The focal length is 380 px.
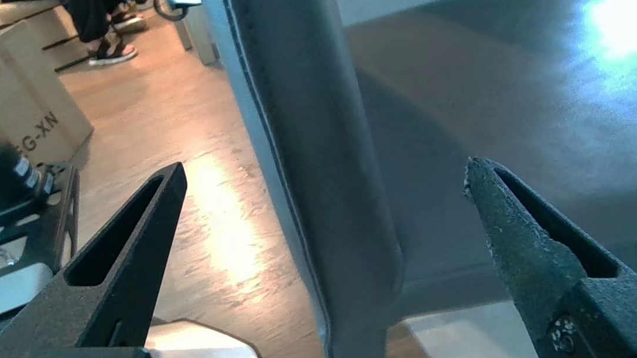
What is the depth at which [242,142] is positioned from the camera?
51.97 inches

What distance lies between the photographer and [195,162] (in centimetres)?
127.6

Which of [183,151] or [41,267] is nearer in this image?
[41,267]

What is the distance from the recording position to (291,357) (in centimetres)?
72.4

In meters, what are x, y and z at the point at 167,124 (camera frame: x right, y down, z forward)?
(-0.617, -0.221, 1.490)

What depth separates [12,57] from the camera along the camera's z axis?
117.9 centimetres

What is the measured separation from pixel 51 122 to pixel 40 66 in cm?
20.1

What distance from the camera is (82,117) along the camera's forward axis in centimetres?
148.2

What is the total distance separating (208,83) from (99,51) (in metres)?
0.905

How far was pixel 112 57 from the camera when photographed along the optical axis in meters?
2.093

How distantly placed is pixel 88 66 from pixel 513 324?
8.044 feet

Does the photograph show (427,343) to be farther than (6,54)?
No

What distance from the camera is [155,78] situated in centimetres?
184.3

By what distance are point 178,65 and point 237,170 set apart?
102.5cm

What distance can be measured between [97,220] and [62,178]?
73.0cm

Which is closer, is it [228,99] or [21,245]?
[21,245]

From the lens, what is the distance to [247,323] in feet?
2.653

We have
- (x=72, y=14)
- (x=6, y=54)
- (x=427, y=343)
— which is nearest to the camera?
(x=427, y=343)

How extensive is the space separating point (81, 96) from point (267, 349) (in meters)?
1.734

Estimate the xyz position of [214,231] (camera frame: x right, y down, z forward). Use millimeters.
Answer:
(-293, 147, 1030)

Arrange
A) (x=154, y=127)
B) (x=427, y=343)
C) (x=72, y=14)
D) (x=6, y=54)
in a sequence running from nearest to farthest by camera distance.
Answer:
1. (x=427, y=343)
2. (x=6, y=54)
3. (x=154, y=127)
4. (x=72, y=14)

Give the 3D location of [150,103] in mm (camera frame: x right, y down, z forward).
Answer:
(-763, -342, 1652)

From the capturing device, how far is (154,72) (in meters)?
1.895
